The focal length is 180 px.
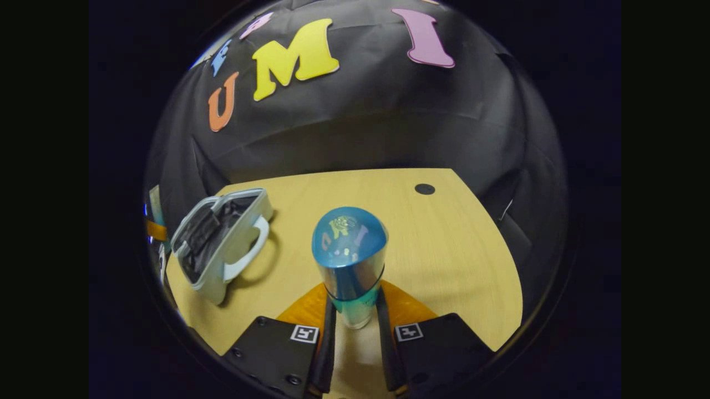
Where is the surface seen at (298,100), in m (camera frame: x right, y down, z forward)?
(-0.191, -0.461, 0.498)

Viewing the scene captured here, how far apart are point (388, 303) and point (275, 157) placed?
2.398 feet

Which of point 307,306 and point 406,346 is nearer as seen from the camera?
point 406,346

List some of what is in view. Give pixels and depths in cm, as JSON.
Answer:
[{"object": "bottle", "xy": [349, 260], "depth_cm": 7.3}]

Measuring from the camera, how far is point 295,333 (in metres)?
0.071

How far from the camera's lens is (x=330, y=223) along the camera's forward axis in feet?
0.273

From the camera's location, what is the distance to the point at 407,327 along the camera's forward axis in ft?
0.247

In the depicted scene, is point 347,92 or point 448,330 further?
point 347,92

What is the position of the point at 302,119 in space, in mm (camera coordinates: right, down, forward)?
(-181, -394, 552)

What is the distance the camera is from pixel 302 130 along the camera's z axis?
581 millimetres

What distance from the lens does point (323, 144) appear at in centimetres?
61.5

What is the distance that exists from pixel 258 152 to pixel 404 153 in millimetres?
576

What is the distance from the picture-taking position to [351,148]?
24.12 inches

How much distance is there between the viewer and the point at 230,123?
528mm

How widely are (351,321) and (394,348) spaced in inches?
2.96

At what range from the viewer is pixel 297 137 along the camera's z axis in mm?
600

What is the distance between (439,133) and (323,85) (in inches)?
17.26

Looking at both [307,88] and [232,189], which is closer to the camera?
[307,88]
